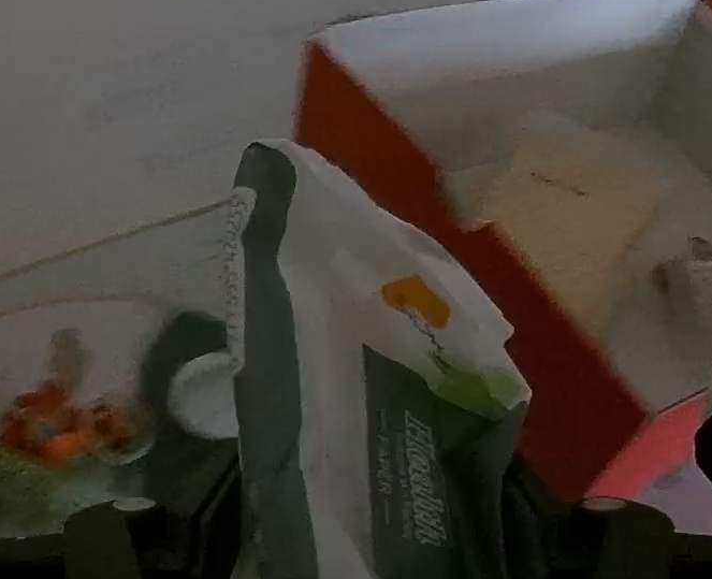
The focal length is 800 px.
**Question:** Estimate how far pixel (366, 51) lies from pixel (91, 55) in the physical scene. Use meters. Number only.
**Answer:** 0.216

**Question:** Does pixel (454, 223) lie beyond 0.12 metres of the camera? Reply YES or NO.
**Answer:** YES

**Question:** What's the depth to pixel (165, 292), in meters? Number only.
**Answer:** 0.361

**Question:** What is the distance between the camera and pixel (493, 418), in meters? Number only.
**Answer:** 0.135

**Question:** I want to know how far pixel (91, 55) is from the camera. Use meters. Number only.
**Answer:** 0.470

**Question:** Depth of pixel (366, 51) from the viewer, in meters? Number only.
**Answer:** 0.344

